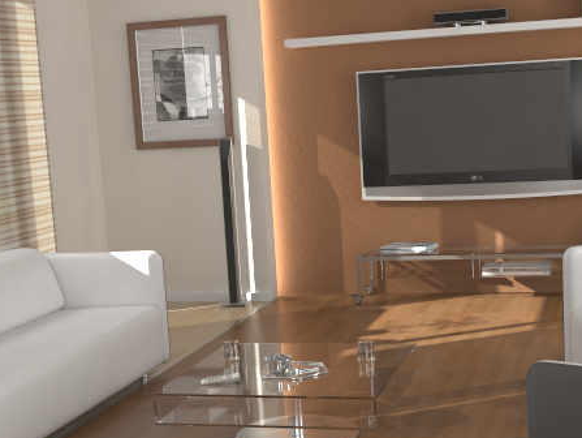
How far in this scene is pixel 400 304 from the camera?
773 cm

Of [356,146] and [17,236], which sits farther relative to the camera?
[356,146]

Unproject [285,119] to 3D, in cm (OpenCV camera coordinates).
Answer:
(-4, -70, 824)

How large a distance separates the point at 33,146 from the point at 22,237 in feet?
1.98

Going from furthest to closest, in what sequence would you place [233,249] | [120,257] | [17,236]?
[233,249]
[17,236]
[120,257]

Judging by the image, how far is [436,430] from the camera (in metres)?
4.83

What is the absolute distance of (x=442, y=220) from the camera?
802cm

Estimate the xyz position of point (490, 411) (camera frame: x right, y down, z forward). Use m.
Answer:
(0.88, 0.85, 5.08)

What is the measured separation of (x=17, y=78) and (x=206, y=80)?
1.40 m

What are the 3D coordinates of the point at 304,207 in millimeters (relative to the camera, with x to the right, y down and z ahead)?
(93, -77, 8272)

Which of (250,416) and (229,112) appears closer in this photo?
(250,416)

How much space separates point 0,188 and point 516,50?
136 inches

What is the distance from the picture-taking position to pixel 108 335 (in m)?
5.45

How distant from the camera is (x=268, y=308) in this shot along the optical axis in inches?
310

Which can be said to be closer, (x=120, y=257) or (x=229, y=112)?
(x=120, y=257)

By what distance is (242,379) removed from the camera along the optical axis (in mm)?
4677

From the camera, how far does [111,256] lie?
6.13 meters

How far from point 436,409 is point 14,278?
2233 millimetres

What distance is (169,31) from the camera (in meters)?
8.12

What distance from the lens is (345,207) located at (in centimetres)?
819

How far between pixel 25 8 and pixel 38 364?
326 cm

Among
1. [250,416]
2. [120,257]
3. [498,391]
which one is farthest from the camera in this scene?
[120,257]

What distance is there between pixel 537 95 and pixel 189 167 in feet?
8.02
